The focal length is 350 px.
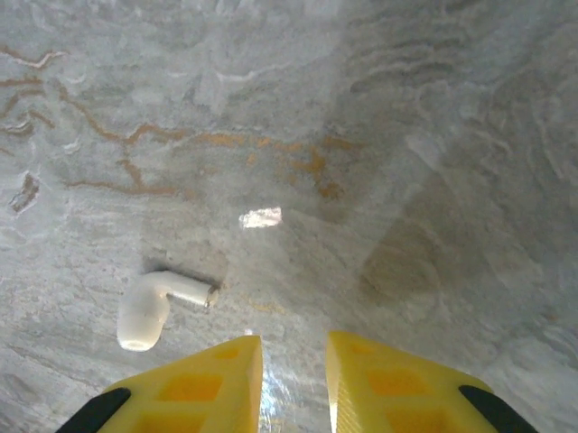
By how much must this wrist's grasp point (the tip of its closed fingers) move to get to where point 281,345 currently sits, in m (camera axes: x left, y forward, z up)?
(0.004, 0.019, -0.006)

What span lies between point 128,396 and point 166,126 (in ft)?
0.19

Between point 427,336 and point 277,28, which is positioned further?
point 427,336

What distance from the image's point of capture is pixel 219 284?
0.11m

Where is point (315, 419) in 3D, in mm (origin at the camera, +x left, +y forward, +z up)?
(-9, 127, -74)

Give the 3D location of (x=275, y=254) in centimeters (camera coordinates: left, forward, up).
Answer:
(0.4, 9.3, -1.0)

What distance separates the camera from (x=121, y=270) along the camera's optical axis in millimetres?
121

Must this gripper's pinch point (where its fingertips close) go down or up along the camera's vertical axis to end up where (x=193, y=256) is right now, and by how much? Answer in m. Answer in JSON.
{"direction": "up", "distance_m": 0.024}

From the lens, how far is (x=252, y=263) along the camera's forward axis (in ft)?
0.32

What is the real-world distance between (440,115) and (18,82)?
0.349ft

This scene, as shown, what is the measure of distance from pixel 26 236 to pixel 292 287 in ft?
0.35

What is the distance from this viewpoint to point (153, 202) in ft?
0.33

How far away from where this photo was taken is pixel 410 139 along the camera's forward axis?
0.219 feet

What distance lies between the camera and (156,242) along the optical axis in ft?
0.35

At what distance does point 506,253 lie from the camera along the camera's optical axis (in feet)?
0.24

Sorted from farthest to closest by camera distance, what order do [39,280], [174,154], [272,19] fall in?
1. [39,280]
2. [174,154]
3. [272,19]

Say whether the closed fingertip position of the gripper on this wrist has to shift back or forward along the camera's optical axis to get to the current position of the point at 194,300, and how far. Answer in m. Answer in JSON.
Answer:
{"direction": "forward", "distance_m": 0.019}

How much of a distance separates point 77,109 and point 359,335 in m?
0.10

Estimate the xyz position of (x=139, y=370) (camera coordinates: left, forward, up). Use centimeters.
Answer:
(6.7, 15.6, -6.9)

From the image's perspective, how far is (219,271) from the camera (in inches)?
4.11

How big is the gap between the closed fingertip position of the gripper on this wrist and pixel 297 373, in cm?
2.8

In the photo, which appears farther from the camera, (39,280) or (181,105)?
(39,280)

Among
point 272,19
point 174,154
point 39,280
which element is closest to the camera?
point 272,19

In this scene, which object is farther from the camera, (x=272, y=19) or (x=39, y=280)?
(x=39, y=280)

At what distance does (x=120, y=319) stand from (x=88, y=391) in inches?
4.13

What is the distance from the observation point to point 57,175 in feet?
0.35

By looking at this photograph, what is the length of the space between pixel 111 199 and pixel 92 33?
0.04 metres
